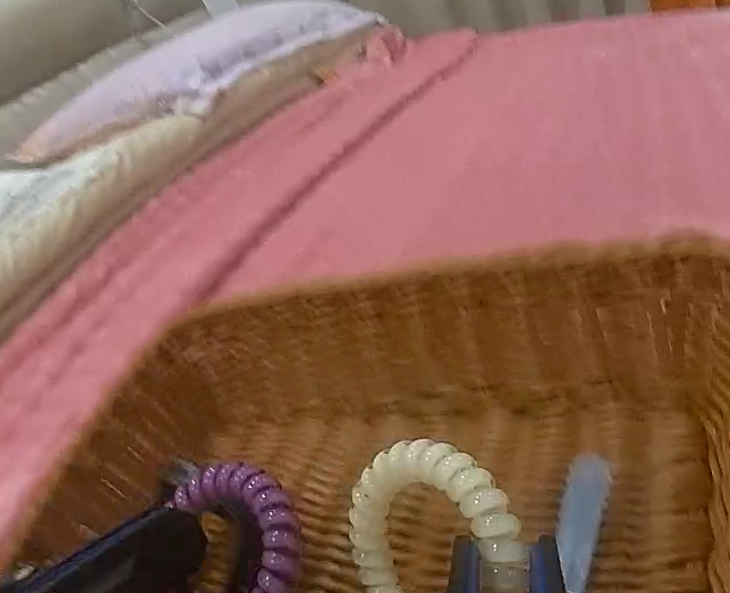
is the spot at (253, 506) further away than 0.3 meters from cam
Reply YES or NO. NO.
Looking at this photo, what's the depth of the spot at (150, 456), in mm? It's about 266 millimeters away.
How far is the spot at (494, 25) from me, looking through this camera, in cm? That's 175.1 centimeters.
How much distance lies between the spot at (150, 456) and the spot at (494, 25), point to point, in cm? Straight line: 183.7 centimeters.
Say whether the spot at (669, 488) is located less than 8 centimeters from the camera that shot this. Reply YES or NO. NO.
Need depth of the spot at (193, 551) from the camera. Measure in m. Looks like 0.141 meters.
